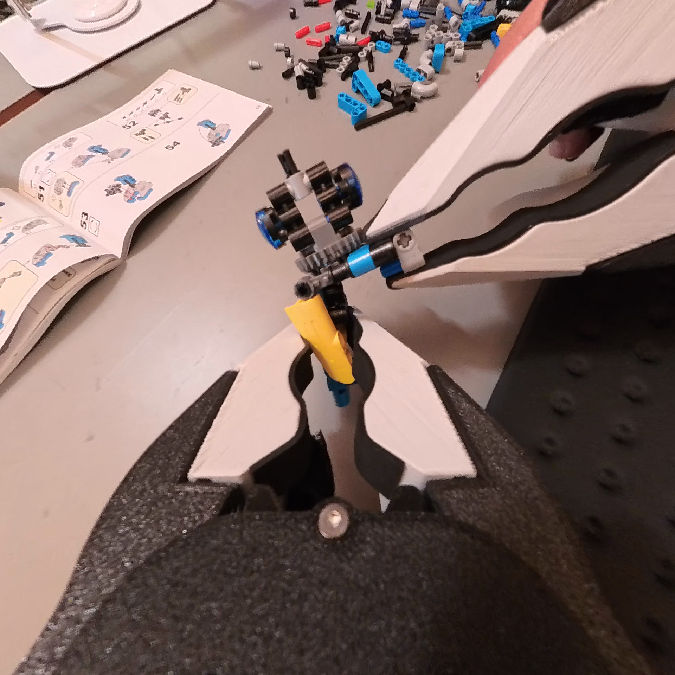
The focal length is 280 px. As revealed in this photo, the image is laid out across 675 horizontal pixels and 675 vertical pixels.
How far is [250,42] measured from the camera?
11.37 inches

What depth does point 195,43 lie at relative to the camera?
0.964ft

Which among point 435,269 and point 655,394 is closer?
point 435,269

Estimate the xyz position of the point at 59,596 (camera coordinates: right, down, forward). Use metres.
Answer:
(-0.137, 0.127, 0.139)

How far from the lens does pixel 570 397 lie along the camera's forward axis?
0.134 metres

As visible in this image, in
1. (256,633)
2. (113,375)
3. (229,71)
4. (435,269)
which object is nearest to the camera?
(256,633)

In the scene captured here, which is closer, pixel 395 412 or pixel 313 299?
pixel 395 412

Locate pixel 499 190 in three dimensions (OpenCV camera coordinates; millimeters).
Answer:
(117, -106, 205)

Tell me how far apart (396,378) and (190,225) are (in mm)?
204

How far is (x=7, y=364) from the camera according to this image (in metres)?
0.177

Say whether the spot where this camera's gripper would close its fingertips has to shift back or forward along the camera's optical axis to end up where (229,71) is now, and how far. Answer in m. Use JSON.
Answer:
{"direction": "forward", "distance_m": 0.121}

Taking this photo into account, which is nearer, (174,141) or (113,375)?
(113,375)

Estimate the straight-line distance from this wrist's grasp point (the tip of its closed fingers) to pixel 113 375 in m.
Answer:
0.147

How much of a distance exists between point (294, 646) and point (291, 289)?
0.170 m

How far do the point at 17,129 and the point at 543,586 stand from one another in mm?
463

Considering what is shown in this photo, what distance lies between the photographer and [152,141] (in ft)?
0.785

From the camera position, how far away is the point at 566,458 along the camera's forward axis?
0.410 ft

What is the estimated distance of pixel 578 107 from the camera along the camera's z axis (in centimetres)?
7.3

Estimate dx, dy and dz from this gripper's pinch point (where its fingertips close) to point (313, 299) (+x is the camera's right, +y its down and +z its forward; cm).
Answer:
(-0.9, 0.1, -5.0)

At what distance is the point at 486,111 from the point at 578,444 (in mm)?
137

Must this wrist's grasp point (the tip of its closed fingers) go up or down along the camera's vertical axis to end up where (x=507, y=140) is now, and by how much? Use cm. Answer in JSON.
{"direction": "up", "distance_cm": 4.0}

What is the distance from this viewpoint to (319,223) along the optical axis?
0.099 metres

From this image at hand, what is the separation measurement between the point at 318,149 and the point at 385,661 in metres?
0.276

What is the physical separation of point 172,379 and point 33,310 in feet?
0.336

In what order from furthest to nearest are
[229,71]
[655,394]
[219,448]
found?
[229,71], [655,394], [219,448]

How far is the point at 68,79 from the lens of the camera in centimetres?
28.3

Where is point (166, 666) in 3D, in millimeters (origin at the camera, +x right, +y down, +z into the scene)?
(-22, 43, 37)
